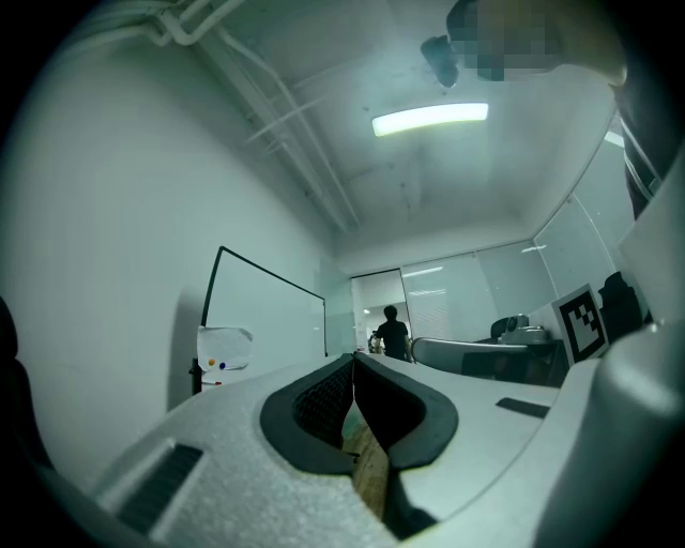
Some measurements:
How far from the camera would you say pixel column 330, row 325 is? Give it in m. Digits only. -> 1.889
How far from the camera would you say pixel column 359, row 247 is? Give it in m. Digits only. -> 3.065
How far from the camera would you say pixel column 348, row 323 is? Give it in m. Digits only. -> 2.406
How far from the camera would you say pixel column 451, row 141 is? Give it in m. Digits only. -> 1.753
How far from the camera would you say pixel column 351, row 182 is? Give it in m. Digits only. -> 2.534
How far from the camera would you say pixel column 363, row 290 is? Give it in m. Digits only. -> 2.925
